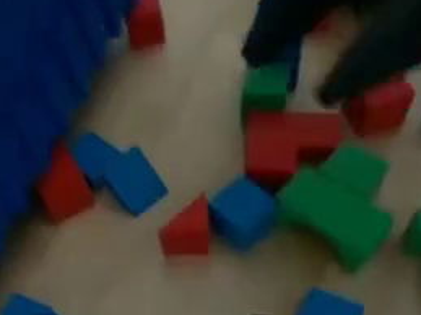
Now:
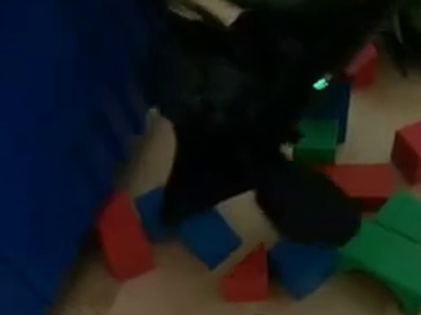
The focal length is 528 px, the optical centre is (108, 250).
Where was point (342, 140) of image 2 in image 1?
[293, 87]
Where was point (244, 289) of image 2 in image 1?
[185, 241]
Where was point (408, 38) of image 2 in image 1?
out of view
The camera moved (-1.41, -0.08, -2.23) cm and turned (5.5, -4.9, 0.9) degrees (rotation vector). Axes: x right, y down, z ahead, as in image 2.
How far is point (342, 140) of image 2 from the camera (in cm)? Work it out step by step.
Match in image 1: (293, 87)
Lens distortion: small
Without the rotation = (293, 87) rotated by (-5.5, 4.9, -0.9) degrees = (338, 133)
Shift in y = 133 − 140 = -7 px, too small to triangulate
Depth by eye ≈ 39.3 cm
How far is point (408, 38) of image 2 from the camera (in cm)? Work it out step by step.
Match in image 1: out of view, so can't triangulate
Depth by eye ≈ 40.9 cm
